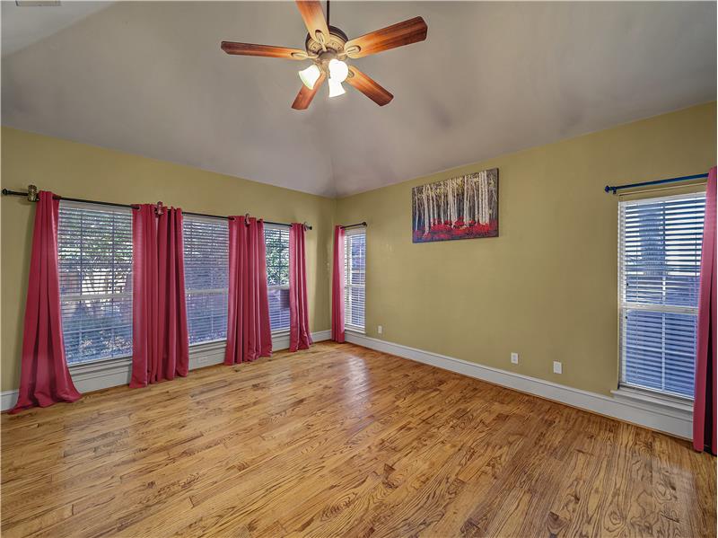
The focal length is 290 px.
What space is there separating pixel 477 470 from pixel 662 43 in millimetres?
3230

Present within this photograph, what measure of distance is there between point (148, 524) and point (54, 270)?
2.64 m

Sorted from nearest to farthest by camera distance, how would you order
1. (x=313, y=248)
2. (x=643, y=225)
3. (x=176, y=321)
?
(x=643, y=225), (x=176, y=321), (x=313, y=248)

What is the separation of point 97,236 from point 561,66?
4.77 metres

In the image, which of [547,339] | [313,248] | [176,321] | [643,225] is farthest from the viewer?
[313,248]

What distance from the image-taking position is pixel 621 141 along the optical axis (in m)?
2.63

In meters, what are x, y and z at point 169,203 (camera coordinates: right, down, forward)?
(-2.37, -0.82, 3.64)

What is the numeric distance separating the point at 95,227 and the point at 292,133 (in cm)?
249

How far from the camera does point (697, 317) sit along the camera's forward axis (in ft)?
7.32

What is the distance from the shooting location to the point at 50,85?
2.65m

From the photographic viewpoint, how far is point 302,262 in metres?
4.82

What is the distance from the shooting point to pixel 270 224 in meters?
4.56

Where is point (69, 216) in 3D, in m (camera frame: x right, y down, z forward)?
(-3.03, -0.54, 3.06)

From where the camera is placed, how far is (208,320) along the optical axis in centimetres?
400

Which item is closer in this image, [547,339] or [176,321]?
[547,339]

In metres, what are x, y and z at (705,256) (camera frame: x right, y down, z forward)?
(2.53, -0.09, 2.13)

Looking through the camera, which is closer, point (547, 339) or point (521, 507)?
point (521, 507)

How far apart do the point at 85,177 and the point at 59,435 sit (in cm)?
250

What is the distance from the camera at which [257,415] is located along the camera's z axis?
8.73 feet

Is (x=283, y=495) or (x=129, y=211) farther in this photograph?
(x=129, y=211)

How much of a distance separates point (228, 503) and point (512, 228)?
3460 mm

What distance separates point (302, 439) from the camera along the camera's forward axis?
7.52ft

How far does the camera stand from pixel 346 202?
17.3 ft
